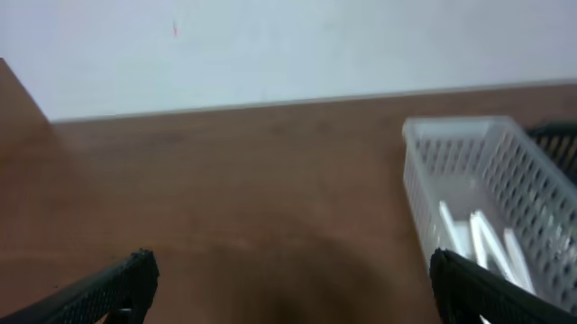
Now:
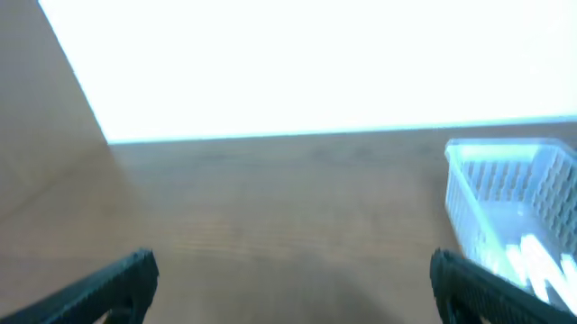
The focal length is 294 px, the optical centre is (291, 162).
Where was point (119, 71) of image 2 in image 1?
[48, 41]
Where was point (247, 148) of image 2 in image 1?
[205, 125]
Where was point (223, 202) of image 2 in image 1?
[179, 188]
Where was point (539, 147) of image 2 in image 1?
[490, 124]
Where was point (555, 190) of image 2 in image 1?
[504, 166]
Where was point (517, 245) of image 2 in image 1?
[467, 221]
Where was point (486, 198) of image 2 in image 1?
[441, 173]
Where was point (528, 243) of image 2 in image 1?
[477, 220]
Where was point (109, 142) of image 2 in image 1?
[50, 120]
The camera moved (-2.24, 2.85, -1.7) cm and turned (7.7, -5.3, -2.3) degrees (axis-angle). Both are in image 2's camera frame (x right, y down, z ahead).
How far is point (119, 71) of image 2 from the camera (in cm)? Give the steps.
Same point in image 1: (48, 41)
Lens distortion: small
Corrected for the turn = (48, 41) rotated by (-7.7, 5.3, 2.3) degrees = (103, 83)
Disparity in x = 103 - 119 = -16 px
Pixels from centre = 103 - 291 = -188 px
Depth = (focal length × move right - pixels from centre × move ahead) / disparity = (294 × (-2.24) - (-188) × (-1.7)) / (-16) = (-658.56 - 319.6) / (-16) = -978.16 / (-16) = 61.1 cm
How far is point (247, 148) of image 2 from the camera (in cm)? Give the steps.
Same point in image 1: (205, 125)
Lens distortion: small
Corrected for the turn = (205, 125) rotated by (-7.7, 5.3, 2.3) degrees = (235, 162)
Disparity in y = 162 - 148 = 14 px
Pixels from centre = 162 - 162 = 0 px
Depth = (focal length × move down - pixels from centre × move ahead) / disparity = (294 × 2.85 - 0 × (-1.7)) / 14 = (837.9 - 0) / 14 = 837.9 / 14 = 59.9 cm
